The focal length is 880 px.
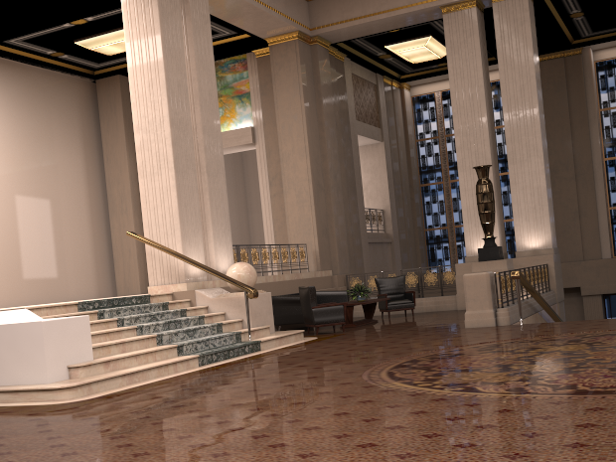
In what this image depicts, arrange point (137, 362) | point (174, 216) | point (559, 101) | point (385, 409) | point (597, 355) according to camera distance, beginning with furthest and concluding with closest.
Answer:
1. point (559, 101)
2. point (174, 216)
3. point (137, 362)
4. point (597, 355)
5. point (385, 409)

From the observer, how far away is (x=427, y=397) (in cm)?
667

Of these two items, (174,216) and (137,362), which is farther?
(174,216)

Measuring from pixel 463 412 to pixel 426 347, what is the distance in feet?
16.3

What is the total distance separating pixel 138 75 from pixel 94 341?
5.43m

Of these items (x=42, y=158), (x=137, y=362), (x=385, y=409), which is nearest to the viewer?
(x=385, y=409)

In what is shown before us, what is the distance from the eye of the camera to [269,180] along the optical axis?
67.1 ft

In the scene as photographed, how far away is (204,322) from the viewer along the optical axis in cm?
1296

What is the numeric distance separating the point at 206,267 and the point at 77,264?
325 inches

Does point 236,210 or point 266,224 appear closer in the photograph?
point 266,224

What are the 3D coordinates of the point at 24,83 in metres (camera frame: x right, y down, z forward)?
(-6.34, -3.29, 19.35)

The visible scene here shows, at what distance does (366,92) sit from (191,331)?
13.0 metres

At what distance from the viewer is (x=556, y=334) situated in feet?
36.0

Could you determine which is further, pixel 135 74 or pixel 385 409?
pixel 135 74

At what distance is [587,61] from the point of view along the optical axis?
2435cm

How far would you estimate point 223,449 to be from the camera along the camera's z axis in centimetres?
527

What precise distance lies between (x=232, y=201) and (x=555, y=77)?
10192 millimetres

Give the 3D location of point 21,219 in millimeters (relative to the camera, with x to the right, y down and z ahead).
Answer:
(-6245, -269, 18702)

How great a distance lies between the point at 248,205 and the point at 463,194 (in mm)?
11441

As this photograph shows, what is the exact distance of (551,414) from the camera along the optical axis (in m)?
5.53

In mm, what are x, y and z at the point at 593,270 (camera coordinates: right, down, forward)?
(7511, 1077, 23821)

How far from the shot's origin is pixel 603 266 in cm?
2372

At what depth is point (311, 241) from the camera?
63.2ft
